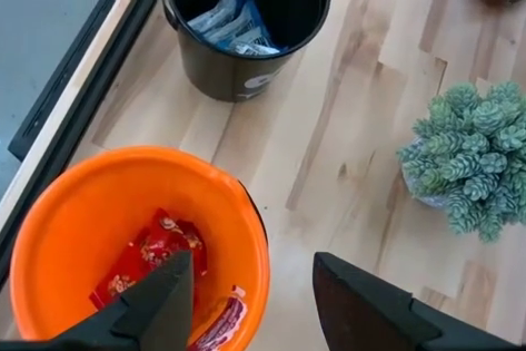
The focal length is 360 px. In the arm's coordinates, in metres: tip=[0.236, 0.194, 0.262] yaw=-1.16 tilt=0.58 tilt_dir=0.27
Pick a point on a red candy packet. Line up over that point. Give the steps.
Red candy packet: at (170, 235)
Where the gripper would land: (213, 280)
Error right in the picture: about -0.038 m
Error up in the picture: about 0.040 m
Picture right, in the arm's axes = (cos(yaw), sin(yaw)) = (cos(-1.16), sin(-1.16)) = (0.399, -0.917)
Picture up, in the arm's axes = (-sin(yaw), cos(yaw)) = (0.917, 0.399)
Move = error right * picture right + error up * picture up = -0.038 * (0.399, -0.917) + 0.040 * (0.917, 0.399) = (0.022, 0.051) m
New position = tip + move = (0.236, 0.194) + (0.022, 0.051) = (0.258, 0.245) m
Length of the move = sqrt(0.022^2 + 0.051^2) = 0.056 m
Lined up already (within 0.02 m)? 0.056 >= 0.02, so no
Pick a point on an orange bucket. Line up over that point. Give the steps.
Orange bucket: at (93, 207)
Where the gripper would land: (213, 280)
Error right in the picture: about -0.095 m
Error up in the picture: about 0.053 m
Picture right, in the arm's axes = (cos(yaw), sin(yaw)) = (cos(-1.16), sin(-1.16)) = (0.399, -0.917)
Picture up, in the arm's axes = (-sin(yaw), cos(yaw)) = (0.917, 0.399)
Move = error right * picture right + error up * picture up = -0.095 * (0.399, -0.917) + 0.053 * (0.917, 0.399) = (0.011, 0.108) m
New position = tip + move = (0.236, 0.194) + (0.011, 0.108) = (0.247, 0.302) m
Length of the move = sqrt(0.011^2 + 0.108^2) = 0.109 m
Lined up already (within 0.02 m)? 0.109 >= 0.02, so no
